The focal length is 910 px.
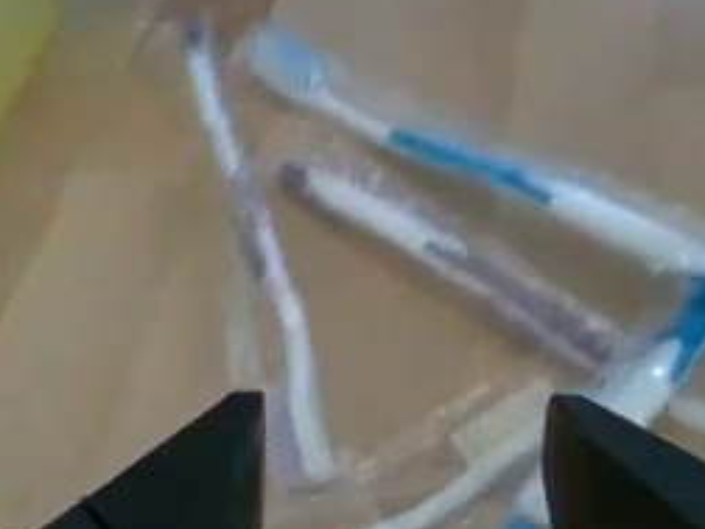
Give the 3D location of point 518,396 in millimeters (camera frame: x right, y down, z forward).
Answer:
(42, 33, 230)

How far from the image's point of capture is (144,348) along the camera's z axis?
258mm

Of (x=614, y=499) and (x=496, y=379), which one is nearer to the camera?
(x=614, y=499)

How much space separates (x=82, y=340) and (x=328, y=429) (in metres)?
0.081

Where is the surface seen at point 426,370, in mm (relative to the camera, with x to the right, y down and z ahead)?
(19, 28, 243)

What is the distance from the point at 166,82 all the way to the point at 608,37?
0.513ft

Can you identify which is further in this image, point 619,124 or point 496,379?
point 619,124

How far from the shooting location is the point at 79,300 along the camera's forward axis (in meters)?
0.271

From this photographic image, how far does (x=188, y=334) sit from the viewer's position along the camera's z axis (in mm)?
259

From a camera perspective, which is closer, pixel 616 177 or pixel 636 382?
pixel 636 382

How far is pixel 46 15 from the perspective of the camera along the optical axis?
0.342 m

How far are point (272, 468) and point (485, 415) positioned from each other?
0.055m

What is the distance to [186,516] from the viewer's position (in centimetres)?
7.1

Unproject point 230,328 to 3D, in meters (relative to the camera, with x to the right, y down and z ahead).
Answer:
(-0.035, 0.018, 0.258)

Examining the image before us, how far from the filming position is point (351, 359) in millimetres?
248

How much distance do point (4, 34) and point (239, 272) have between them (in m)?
0.130

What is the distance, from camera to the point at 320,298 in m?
0.261

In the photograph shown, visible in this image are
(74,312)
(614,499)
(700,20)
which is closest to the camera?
(614,499)

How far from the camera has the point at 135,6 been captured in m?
0.355

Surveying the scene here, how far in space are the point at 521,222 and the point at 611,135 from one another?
0.046 metres

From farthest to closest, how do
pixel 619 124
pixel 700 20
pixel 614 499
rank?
pixel 700 20 → pixel 619 124 → pixel 614 499

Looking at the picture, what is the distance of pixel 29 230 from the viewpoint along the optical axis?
29.0cm

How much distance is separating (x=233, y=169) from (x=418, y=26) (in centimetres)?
9.3
